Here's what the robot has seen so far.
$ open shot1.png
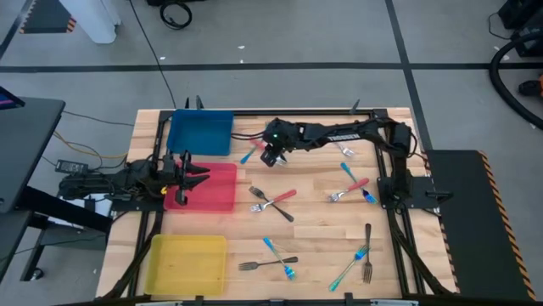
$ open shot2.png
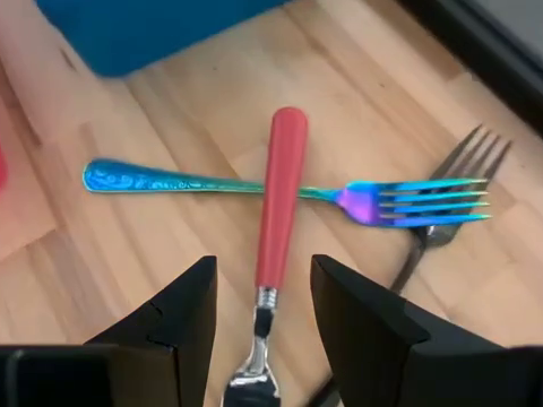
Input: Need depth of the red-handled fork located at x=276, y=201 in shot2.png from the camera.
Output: 18.5 centimeters
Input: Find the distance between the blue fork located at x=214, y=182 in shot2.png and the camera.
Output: 19.4 centimeters
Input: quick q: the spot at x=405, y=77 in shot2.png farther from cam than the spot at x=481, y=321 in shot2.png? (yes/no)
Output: yes
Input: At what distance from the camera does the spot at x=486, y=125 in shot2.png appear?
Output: 22.2 centimeters
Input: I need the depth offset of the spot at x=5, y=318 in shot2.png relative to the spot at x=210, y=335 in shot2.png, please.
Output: 8.0 centimeters
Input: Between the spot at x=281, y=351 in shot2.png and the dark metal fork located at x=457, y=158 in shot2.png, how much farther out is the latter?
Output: 3.8 centimeters
